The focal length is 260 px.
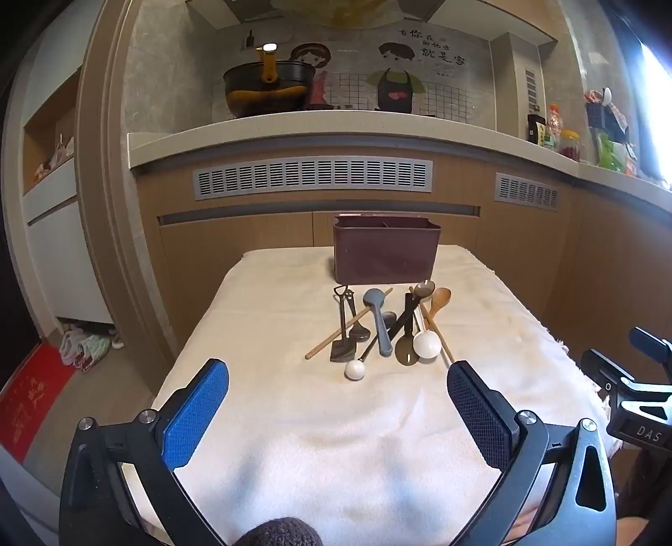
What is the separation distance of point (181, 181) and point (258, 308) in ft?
1.424

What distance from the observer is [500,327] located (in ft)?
1.058

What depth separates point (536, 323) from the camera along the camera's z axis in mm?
319

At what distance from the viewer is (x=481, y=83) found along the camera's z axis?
0.830 m

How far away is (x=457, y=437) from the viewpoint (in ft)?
0.613

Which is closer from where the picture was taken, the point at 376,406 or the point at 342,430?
the point at 342,430

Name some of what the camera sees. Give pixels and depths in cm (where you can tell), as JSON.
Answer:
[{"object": "cartoon wall sticker", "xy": [432, 55]}, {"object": "cream cloth", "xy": [294, 441], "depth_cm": 19.3}, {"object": "dark red divided bin", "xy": [386, 250], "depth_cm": 41.9}]

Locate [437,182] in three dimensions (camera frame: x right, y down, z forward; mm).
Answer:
(245, -246, 562)

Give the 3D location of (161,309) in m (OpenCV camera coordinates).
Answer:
(-0.551, 0.081, 0.673)

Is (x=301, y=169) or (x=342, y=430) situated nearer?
(x=342, y=430)

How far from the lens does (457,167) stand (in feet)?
1.777

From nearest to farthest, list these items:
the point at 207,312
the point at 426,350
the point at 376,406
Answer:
the point at 376,406 → the point at 426,350 → the point at 207,312

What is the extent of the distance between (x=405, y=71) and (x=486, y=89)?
1.433 feet

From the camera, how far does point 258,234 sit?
61.2cm

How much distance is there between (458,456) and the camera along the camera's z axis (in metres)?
0.169

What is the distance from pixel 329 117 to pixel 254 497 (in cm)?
61.9

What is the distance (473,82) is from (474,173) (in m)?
0.817

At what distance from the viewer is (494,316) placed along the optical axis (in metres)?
0.345
